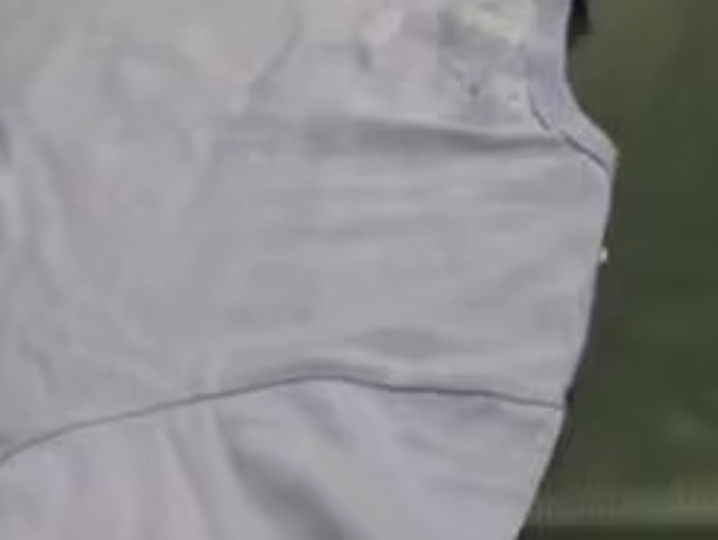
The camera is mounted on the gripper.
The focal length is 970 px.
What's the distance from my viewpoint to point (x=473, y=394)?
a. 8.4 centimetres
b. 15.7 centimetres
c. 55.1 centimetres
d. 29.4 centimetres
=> d.
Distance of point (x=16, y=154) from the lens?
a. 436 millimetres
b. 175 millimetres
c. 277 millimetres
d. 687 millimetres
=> a.
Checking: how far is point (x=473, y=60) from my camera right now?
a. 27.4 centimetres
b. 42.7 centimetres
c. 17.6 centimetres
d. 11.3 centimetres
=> b.
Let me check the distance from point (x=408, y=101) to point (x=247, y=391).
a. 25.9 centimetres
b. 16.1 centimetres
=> b.
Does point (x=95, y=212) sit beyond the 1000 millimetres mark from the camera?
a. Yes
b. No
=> b.
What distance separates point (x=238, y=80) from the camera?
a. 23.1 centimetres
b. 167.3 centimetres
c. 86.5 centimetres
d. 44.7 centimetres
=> d.
